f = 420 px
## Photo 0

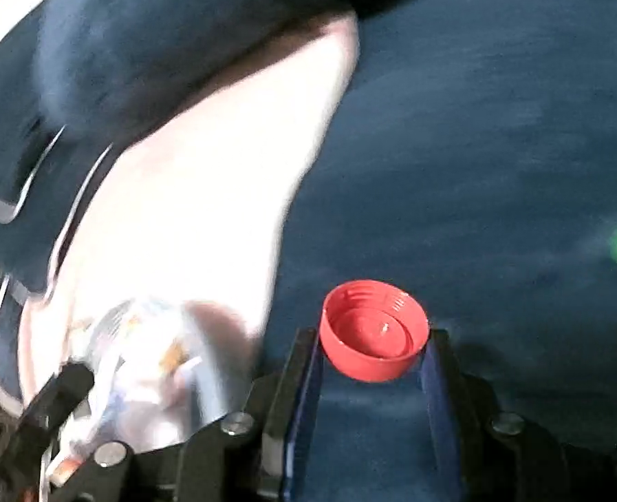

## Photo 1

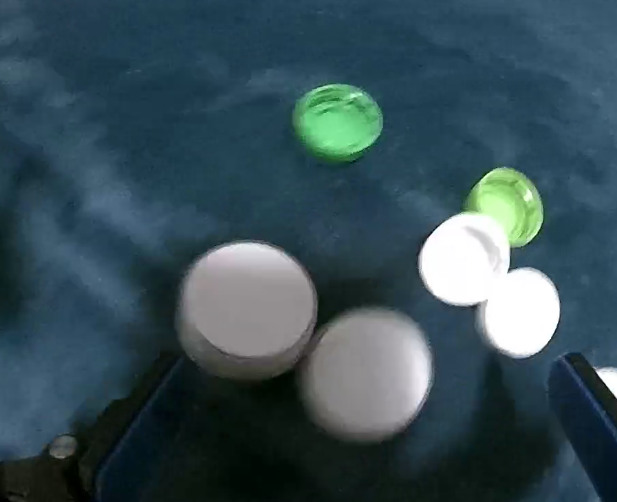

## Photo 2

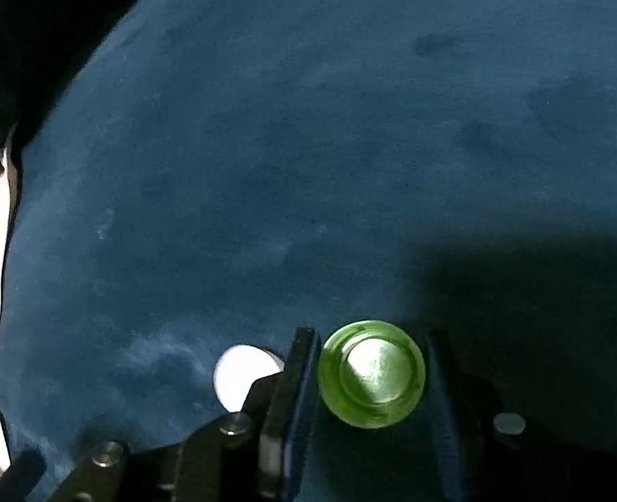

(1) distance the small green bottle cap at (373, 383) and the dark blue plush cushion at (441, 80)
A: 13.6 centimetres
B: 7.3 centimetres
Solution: A: 13.6 centimetres
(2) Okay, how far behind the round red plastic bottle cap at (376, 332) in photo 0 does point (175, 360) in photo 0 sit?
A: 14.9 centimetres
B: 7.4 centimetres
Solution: A: 14.9 centimetres
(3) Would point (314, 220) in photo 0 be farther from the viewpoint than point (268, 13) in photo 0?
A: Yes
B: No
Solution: B: No
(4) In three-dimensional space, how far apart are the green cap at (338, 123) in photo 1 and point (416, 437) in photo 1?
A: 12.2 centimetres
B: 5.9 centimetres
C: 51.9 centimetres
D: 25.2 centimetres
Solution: A: 12.2 centimetres
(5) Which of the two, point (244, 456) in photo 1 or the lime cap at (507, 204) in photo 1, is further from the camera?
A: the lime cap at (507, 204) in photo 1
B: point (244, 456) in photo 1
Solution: A: the lime cap at (507, 204) in photo 1
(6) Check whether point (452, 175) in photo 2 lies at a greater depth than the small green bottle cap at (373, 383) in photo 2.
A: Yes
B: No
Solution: A: Yes
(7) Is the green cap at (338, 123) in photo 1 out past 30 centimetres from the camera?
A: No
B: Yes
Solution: A: No
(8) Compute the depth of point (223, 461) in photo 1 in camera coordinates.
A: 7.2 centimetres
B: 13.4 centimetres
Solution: B: 13.4 centimetres
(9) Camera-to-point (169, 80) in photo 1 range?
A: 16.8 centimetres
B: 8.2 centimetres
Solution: A: 16.8 centimetres
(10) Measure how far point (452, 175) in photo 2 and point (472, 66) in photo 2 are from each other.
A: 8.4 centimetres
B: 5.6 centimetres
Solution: B: 5.6 centimetres
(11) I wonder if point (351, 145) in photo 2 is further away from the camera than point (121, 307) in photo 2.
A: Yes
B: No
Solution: B: No
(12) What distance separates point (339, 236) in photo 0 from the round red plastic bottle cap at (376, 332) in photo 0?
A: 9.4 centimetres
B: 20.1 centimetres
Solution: B: 20.1 centimetres
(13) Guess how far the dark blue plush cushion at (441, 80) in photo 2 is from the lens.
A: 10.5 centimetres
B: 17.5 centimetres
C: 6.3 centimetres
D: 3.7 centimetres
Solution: B: 17.5 centimetres
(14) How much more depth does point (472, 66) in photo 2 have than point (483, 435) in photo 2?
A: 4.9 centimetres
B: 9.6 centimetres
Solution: B: 9.6 centimetres
